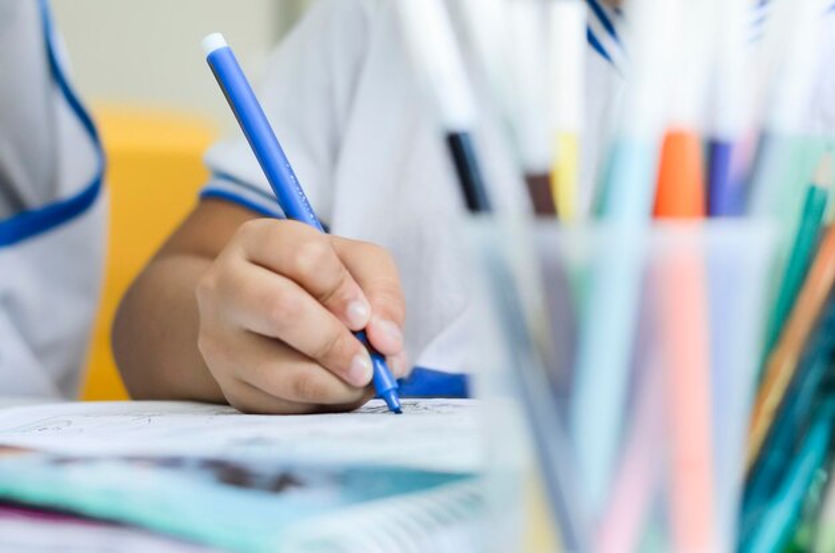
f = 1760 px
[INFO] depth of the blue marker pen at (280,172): 56.8 cm
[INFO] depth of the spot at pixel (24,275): 84.0 cm
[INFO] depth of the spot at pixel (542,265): 35.9 cm
